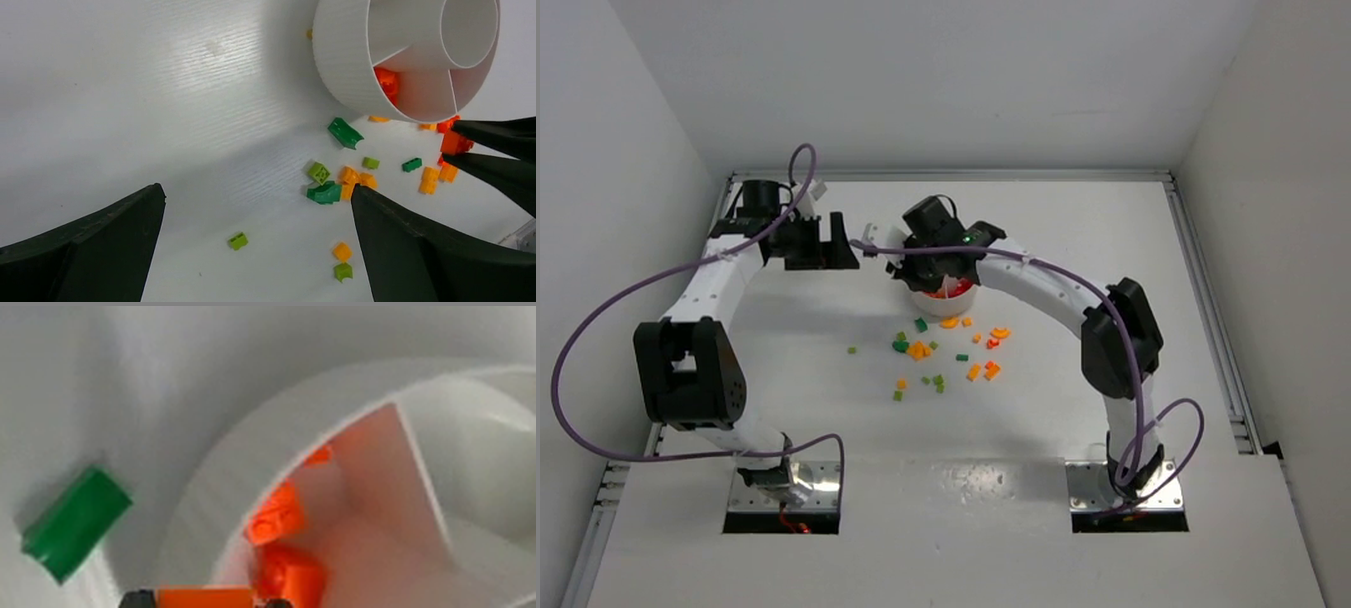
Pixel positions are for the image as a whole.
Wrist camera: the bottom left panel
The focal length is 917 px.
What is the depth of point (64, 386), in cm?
27.1
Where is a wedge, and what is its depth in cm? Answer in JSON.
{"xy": [279, 550], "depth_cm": 25.4}
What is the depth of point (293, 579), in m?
0.243
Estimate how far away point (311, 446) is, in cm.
19.0
